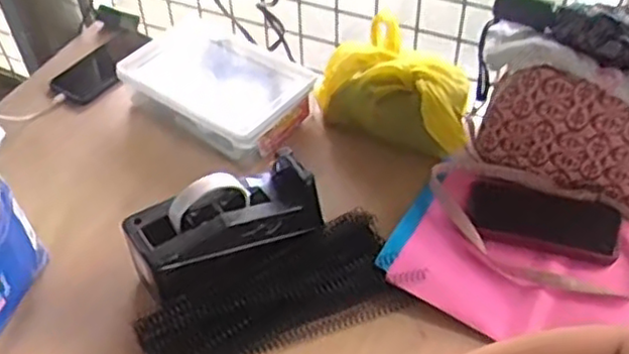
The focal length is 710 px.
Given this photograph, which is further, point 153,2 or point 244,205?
point 153,2

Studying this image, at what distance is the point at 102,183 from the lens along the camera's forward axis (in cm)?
90.1

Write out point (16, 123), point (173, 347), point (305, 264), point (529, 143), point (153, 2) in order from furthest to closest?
1. point (153, 2)
2. point (16, 123)
3. point (529, 143)
4. point (305, 264)
5. point (173, 347)

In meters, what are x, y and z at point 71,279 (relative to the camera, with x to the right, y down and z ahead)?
(-0.271, 0.114, 0.779)

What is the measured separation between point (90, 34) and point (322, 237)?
1.890 feet

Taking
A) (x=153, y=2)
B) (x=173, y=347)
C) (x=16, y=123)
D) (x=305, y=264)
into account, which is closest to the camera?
(x=173, y=347)

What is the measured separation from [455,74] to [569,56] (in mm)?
154

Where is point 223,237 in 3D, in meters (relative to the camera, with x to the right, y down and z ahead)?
(-0.092, 0.061, 0.707)

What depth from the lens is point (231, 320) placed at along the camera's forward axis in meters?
0.714

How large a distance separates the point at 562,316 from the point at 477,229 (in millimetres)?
128

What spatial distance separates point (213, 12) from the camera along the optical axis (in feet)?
3.465

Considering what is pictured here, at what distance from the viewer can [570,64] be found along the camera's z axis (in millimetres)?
752

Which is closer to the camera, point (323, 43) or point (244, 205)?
point (244, 205)

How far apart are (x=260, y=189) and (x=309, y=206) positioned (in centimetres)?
5.8

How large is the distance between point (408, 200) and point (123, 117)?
0.414 m

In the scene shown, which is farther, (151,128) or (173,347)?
(151,128)

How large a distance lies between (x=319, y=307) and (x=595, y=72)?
381mm

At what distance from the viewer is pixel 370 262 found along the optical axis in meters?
0.762

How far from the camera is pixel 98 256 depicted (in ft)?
2.630

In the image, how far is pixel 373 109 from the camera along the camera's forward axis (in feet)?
2.876

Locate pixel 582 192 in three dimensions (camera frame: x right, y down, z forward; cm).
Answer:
(31.9, 1.8, 84.9)

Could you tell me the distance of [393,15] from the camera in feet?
3.025

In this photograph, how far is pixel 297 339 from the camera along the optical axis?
72.7 centimetres
